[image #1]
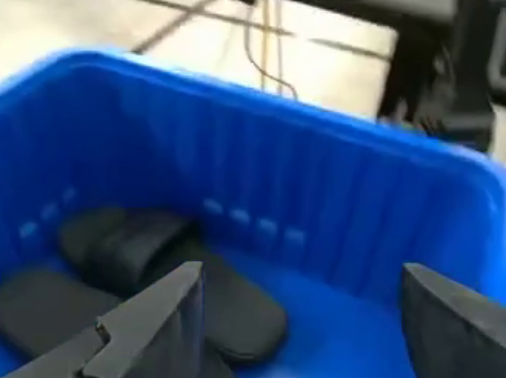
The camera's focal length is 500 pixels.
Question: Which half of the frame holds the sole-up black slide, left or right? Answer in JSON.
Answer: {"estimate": "left"}

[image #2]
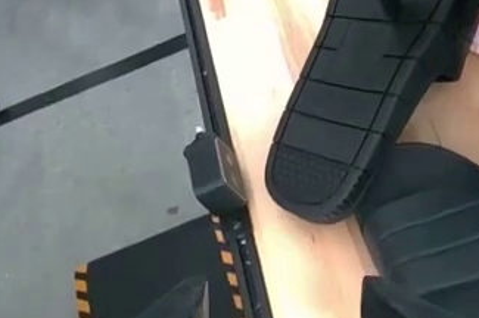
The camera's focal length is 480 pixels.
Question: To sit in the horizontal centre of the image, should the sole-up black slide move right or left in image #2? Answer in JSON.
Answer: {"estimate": "left"}

